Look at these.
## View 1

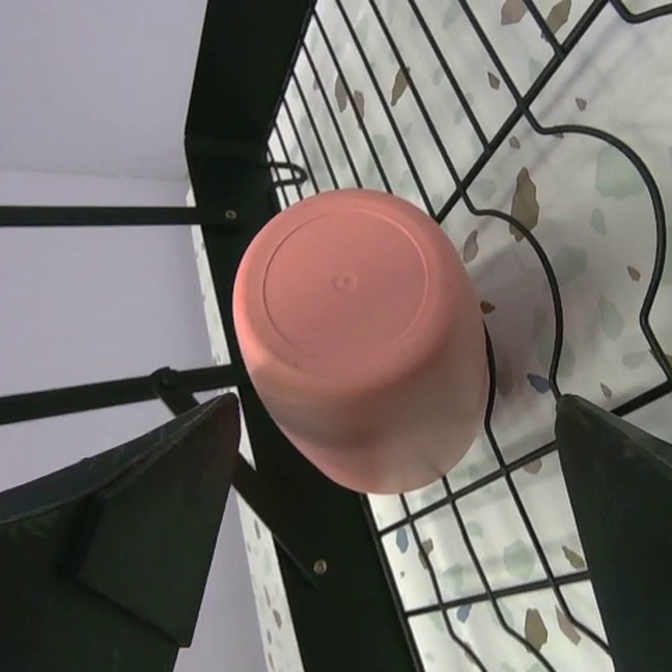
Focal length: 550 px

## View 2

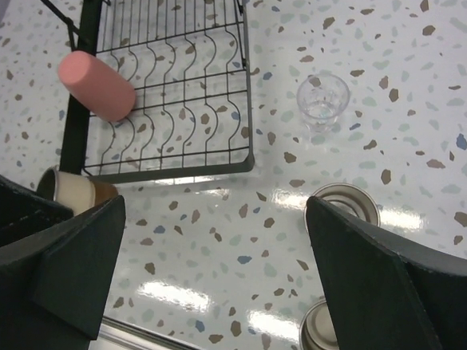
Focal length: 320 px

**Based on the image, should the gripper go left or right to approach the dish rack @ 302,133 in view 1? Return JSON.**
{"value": "left"}

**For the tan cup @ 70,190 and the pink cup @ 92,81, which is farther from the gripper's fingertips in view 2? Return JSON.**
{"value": "pink cup"}

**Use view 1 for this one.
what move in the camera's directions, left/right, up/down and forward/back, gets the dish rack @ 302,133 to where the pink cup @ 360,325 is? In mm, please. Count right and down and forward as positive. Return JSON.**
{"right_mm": 54, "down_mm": 130, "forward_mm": -225}

